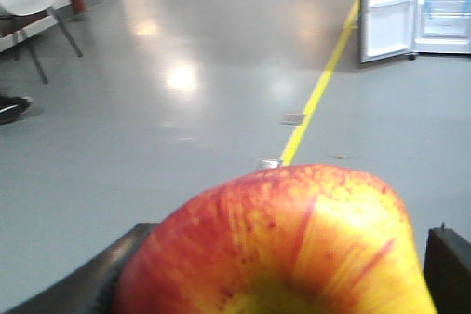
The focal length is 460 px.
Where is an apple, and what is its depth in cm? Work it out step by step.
Position in the image: (282, 277)
Endpoints: (122, 273), (421, 273)
Apparent span = 421 − 122 = 299 px
Real span ≈ 6.0 cm
Depth = focal length × real span ÷ apparent span = 460 × 6.0 ÷ 299 = 9.2 cm
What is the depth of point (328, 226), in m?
0.088
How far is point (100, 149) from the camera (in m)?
2.363
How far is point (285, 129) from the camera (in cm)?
240.1
